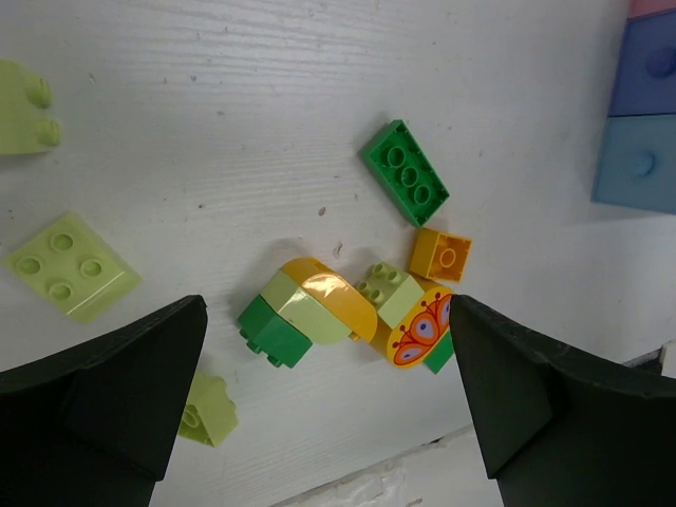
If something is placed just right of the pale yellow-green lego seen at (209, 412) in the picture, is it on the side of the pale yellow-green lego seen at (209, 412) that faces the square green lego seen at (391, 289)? yes
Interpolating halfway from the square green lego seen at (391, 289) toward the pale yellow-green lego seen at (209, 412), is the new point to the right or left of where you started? left
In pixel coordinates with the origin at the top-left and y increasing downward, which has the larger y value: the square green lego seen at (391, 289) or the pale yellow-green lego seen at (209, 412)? the pale yellow-green lego
